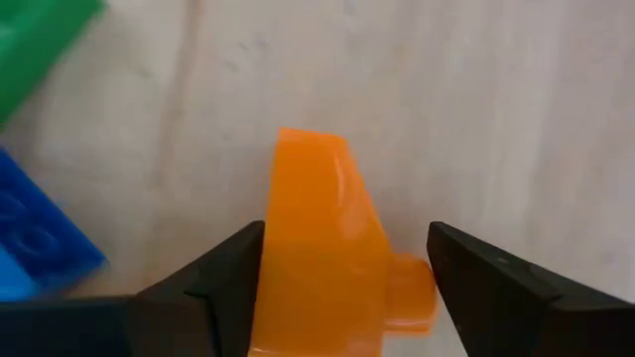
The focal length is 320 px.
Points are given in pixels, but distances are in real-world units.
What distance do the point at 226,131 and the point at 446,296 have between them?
3.61 inches

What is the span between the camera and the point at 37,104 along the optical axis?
0.379ft

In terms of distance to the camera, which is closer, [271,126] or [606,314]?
[606,314]

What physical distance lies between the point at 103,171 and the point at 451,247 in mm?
121

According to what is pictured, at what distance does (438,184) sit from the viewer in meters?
0.122

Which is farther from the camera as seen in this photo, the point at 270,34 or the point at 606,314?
the point at 270,34

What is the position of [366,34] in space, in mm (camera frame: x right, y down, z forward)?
(18, -56, 122)

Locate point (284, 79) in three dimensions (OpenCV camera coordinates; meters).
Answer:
(-0.013, -0.038, 0.120)

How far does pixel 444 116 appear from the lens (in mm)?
123

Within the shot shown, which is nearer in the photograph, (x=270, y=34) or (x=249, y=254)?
(x=249, y=254)

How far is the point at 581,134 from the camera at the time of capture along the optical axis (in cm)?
12.5

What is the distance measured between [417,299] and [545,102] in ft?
0.305

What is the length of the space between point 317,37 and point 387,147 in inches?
1.93

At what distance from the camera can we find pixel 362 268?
95 mm

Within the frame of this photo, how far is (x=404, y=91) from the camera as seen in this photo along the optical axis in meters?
0.122

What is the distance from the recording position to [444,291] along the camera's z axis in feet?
0.312

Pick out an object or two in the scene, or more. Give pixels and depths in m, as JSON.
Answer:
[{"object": "orange brick", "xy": [322, 247], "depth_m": 0.095}]

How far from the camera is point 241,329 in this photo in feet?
0.265
